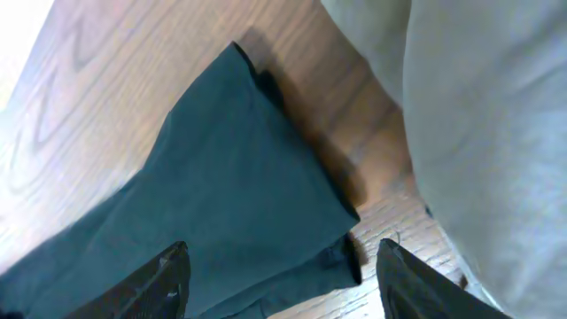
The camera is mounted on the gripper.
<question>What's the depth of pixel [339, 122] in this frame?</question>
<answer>It's about 14.9 cm away.</answer>
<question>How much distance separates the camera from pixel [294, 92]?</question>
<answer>About 16.2 cm from the camera.</answer>
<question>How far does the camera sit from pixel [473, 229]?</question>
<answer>The depth is 9.9 cm.</answer>
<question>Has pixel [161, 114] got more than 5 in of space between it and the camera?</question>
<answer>yes</answer>
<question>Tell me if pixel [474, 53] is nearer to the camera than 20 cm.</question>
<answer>yes</answer>
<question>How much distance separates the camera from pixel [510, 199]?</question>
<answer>Estimated at 9.2 cm.</answer>
